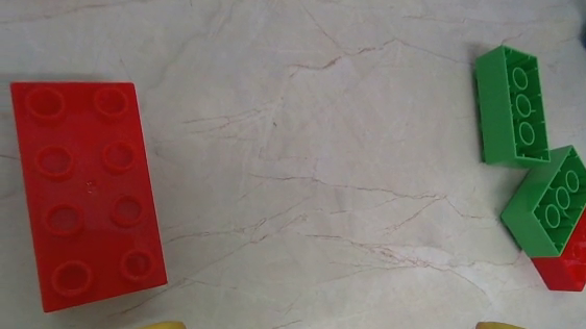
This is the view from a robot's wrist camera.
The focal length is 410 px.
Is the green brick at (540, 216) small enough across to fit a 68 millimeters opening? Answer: yep
